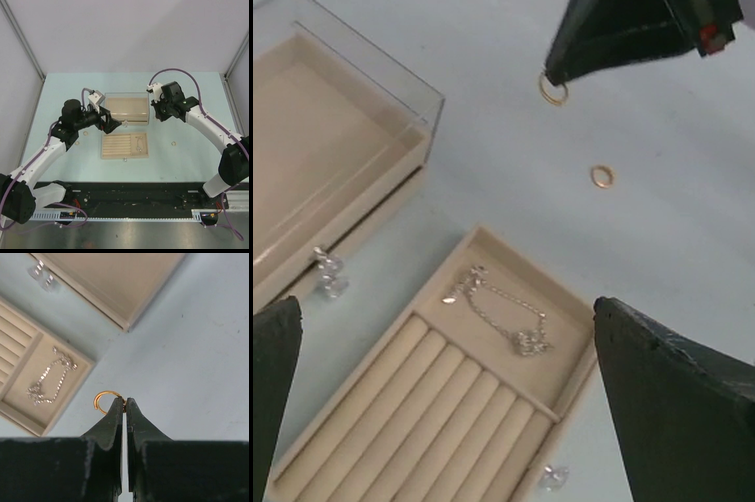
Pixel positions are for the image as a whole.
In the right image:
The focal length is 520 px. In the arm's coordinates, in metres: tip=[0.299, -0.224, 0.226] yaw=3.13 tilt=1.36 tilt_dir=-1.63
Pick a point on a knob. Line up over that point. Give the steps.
Knob: at (331, 272)
Spot straight below the gripper: (383, 419)
Error right in the picture ≈ -0.041 m
Error up in the picture ≈ 0.085 m
Picture right, in the arm's axes = (cos(yaw), sin(yaw)) = (cos(3.13), sin(3.13)) = (-1.000, 0.012)
Picture up, in the arm's axes = (-sin(yaw), cos(yaw)) = (-0.012, -1.000)
Move = error right × picture right + error up × picture up = -0.041 × (-1.000, 0.012) + 0.085 × (-0.012, -1.000) = (0.040, -0.085) m
Target = tip + move = (0.299, -0.224) + (0.040, -0.085) = (0.339, -0.309) m
Distance to move = √(0.040² + (-0.085)²) = 0.094 m
Already lined up (within 0.02 m)? 0.094 ≥ 0.02, so no
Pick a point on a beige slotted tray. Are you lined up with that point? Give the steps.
Beige slotted tray: at (422, 458)
Spot straight below the gripper: (383, 419)
Error right in the picture ≈ 0.025 m
Error up in the picture ≈ -0.022 m
Picture right, in the arm's axes = (cos(yaw), sin(yaw)) = (cos(3.13), sin(3.13)) = (-1.000, 0.012)
Picture up, in the arm's axes = (-sin(yaw), cos(yaw)) = (-0.012, -1.000)
Move = error right × picture right + error up × picture up = 0.025 × (-1.000, 0.012) + (-0.022) × (-0.012, -1.000) = (-0.025, 0.022) m
Target = tip + move = (0.299, -0.224) + (-0.025, 0.022) = (0.274, -0.202) m
Distance to move = √((-0.025)² + 0.022²) = 0.033 m
Lined up (within 0.02 m)? 0.033 ≥ 0.02, so no
